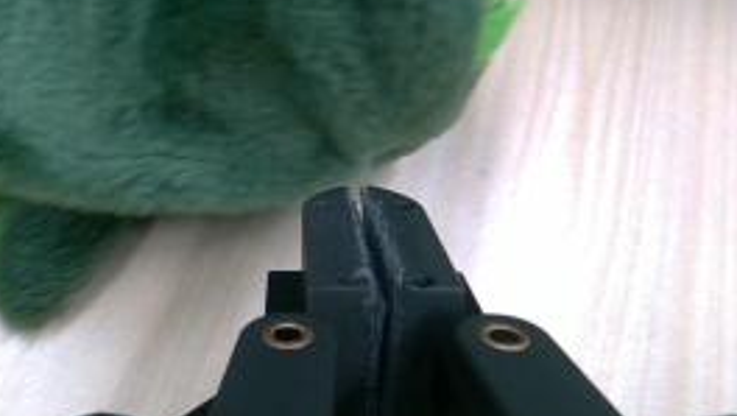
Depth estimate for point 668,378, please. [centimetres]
15.9
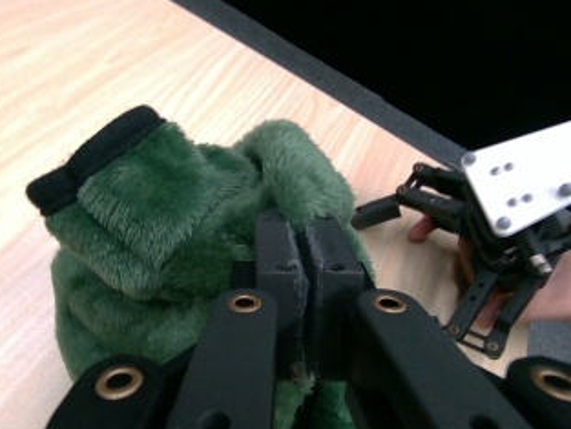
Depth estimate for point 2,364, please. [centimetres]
19.7
